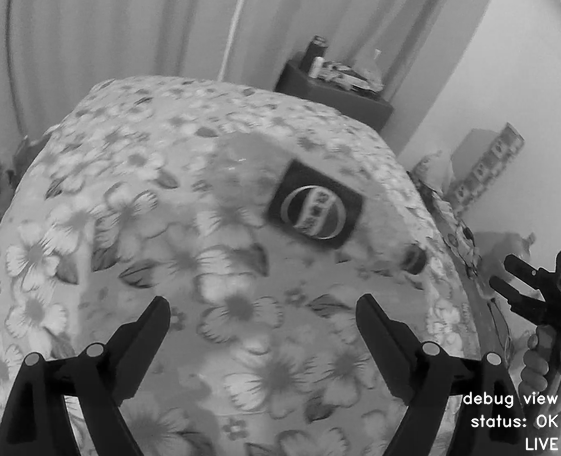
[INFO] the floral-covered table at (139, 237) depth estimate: 7.2 inches
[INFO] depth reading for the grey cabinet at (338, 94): 37.6 inches
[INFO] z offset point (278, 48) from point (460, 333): 25.7 inches
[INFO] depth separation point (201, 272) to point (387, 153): 11.7 inches
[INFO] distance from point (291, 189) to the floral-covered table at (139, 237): 5.2 inches
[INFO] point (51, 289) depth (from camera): 5.0 inches
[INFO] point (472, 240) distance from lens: 47.9 inches
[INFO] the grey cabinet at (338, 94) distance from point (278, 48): 13.2 inches
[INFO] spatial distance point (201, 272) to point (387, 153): 17.9 inches
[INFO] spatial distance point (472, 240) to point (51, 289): 68.5 inches
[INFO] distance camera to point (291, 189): 8.3 inches
